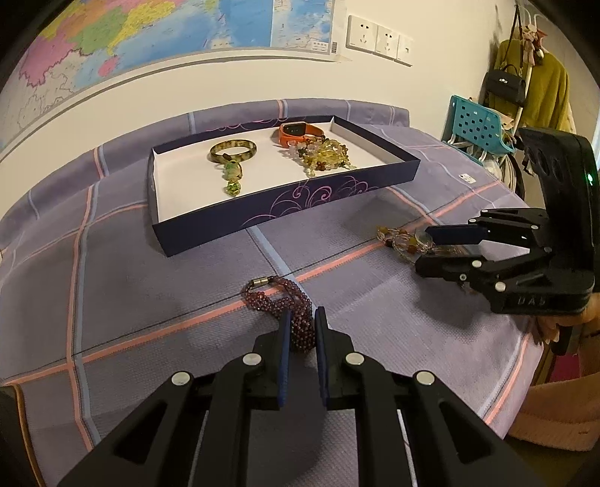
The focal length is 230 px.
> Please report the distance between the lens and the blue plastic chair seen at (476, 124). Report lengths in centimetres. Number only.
56.7
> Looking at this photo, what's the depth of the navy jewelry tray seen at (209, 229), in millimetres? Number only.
161
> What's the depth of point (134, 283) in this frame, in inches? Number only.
5.3
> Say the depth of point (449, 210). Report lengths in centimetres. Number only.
23.0
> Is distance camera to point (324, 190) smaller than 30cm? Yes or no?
Yes.
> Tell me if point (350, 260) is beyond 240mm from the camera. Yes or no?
No.
